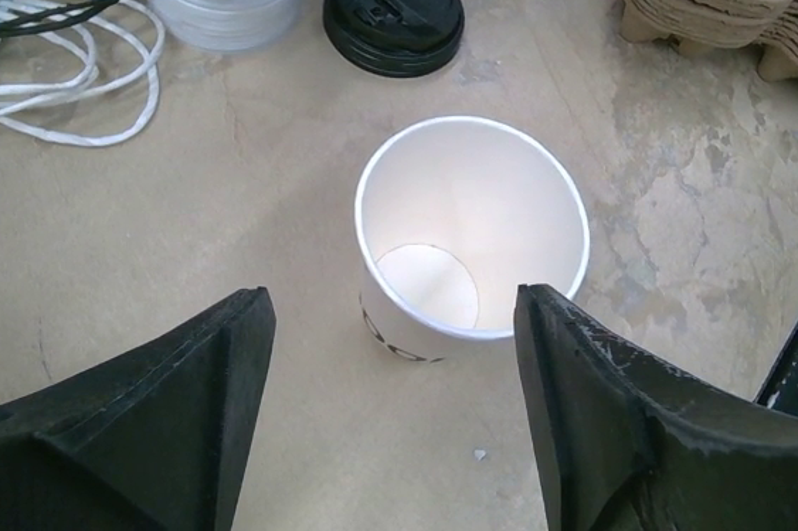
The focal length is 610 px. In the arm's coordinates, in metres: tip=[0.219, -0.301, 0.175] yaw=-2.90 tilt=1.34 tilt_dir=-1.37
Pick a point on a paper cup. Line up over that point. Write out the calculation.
Paper cup: at (441, 293)
Going straight down, the gripper lands at: (345, 412)
Gap right in the picture ≈ 0.046 m
Gap up in the picture ≈ 0.062 m
Picture right, in the arm's axes = (cos(yaw), sin(yaw)) = (cos(-2.90), sin(-2.90)) = (-0.971, -0.239)
Picture up, in the arm's axes = (-sin(yaw), cos(yaw)) = (0.239, -0.971)
Move = gap right × picture right + gap up × picture up = 0.046 × (-0.971, -0.239) + 0.062 × (0.239, -0.971) = (-0.030, -0.071) m
New position = tip + move = (0.219, -0.301) + (-0.030, -0.071) = (0.189, -0.372) m
Distance to move = √((-0.030)² + (-0.071)²) = 0.077 m
Already lined up (within 0.02 m)? 0.077 ≥ 0.02, so no
